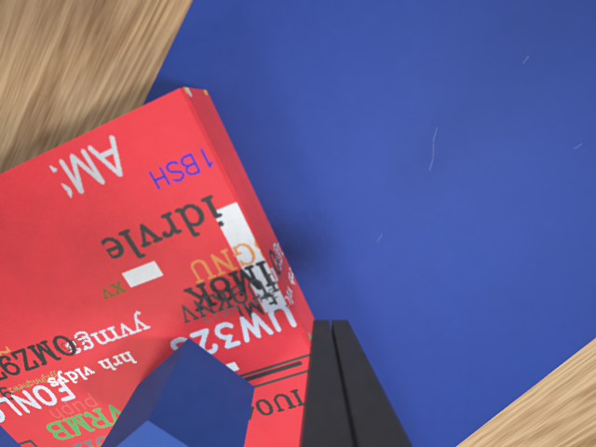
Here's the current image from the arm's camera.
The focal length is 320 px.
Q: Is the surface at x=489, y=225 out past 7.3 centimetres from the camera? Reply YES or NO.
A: YES
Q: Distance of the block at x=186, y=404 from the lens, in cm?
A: The block at x=186, y=404 sits about 11.1 centimetres away.
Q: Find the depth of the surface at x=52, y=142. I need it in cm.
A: Approximately 13.2 centimetres.
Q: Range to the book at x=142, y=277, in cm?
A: I'd estimate 12.2 centimetres.
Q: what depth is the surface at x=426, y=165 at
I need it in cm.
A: 13.0 centimetres from the camera.
